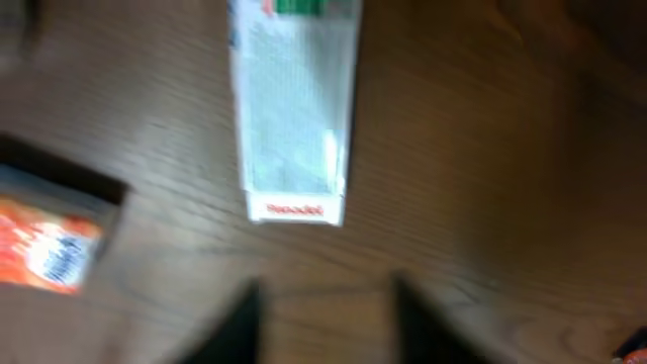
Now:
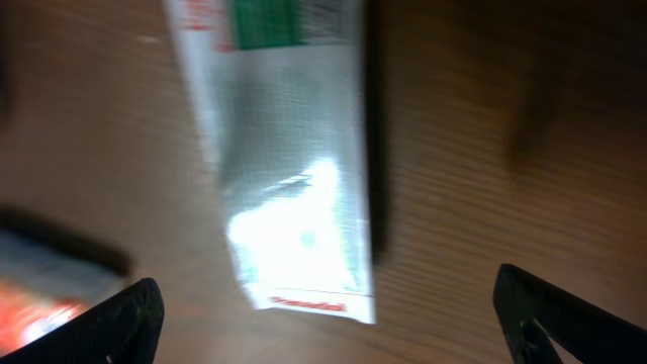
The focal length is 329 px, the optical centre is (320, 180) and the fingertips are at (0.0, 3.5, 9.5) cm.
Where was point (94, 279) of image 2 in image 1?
[91, 203]
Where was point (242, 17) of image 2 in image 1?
[281, 2]
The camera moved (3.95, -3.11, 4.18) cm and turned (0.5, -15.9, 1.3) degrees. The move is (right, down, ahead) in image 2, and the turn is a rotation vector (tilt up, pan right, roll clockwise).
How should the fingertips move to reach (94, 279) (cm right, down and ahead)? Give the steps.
Same point in image 1: (91, 203)
Lens distortion: small
With the camera's turn undone = (91, 203) rotated by (-0.5, 15.9, -1.3) degrees = (208, 206)
Disparity in x = 208 - 94 = 114 px
Pixels from centre = 208 - 320 = -112 px
Depth = (focal length · move right - pixels from centre · move ahead) / disparity = (329 · 3.95 - (-112) · 4.18) / 114 = (1299.55 - (-468.16)) / 114 = 1767.71 / 114 = 15.5 cm
Right of the camera ≈ -10.8 cm
Down from the camera ≈ 4.7 cm
From the fingertips = (right, down, depth) - fingertips = (-10.8, 4.7, 15.5) - (0.0, 3.5, 9.5) = (-10.8, 1.2, 6.0) cm
Between the fingers? no
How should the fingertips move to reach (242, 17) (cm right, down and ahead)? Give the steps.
Same point in image 1: (281, 2)
Lens distortion: small
With the camera's turn undone = (281, 2) rotated by (-0.5, 15.9, -1.3) degrees = (369, 5)
Disparity in x = 369 - 242 = 127 px
Pixels from centre = 369 - 320 = 49 px
Depth = (focal length · move right - pixels from centre · move ahead) / disparity = (329 · 3.95 - 49 · 4.18) / 127 = (1299.55 - 204.82) / 127 = 1094.73 / 127 = 8.6 cm
Right of the camera = (x - centre x) · depth / focal length = (242 - 320) · 8.6 / 329 = -2.0 cm
Down from the camera = (y - centre y) · depth / focal length = (17 - 180) · 8.6 / 329 = -4.3 cm
From the fingertips = (right, down, depth) - fingertips = (-2.0, -4.3, 8.6) - (0.0, 3.5, 9.5) = (-2.0, -7.8, -0.9) cm
Between the fingers? no
